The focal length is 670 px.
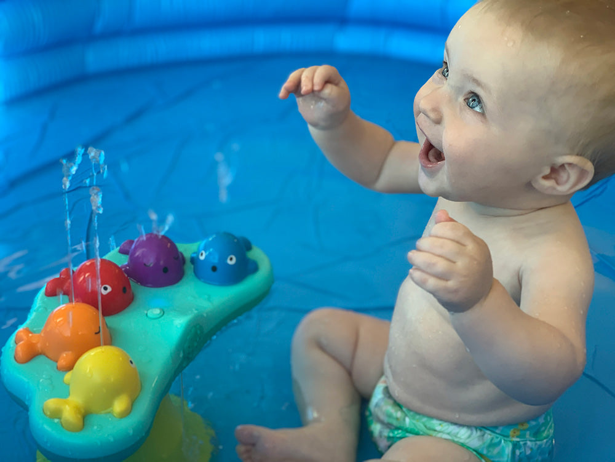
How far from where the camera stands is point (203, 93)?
1.99 m

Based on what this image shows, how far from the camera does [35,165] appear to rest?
60.8 inches

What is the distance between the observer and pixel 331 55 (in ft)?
7.70

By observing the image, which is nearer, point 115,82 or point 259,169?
point 259,169

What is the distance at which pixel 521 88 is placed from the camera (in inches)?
25.5

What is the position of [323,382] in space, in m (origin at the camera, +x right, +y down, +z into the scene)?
(0.02, 0.22, 0.96)

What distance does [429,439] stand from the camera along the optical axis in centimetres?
83

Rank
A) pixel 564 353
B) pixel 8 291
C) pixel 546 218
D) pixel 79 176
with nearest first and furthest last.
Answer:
pixel 564 353 < pixel 546 218 < pixel 79 176 < pixel 8 291

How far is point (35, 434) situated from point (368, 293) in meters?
0.70

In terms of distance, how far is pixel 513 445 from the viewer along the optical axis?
84cm

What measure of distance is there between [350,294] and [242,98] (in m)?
0.90

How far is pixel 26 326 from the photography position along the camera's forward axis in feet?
2.81

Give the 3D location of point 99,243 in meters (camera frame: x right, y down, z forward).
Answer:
(-0.40, 0.02, 1.28)

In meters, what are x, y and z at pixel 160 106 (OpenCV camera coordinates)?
(-0.41, -0.35, 1.89)

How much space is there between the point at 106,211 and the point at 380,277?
60cm

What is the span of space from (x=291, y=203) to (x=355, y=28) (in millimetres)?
1079

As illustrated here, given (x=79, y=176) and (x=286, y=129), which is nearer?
(x=79, y=176)

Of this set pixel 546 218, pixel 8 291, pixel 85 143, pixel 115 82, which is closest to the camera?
pixel 546 218

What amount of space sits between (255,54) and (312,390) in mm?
1596

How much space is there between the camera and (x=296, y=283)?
1312 mm

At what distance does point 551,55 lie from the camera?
24.8 inches

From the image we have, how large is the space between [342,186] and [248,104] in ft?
1.58

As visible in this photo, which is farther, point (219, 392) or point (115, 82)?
point (115, 82)
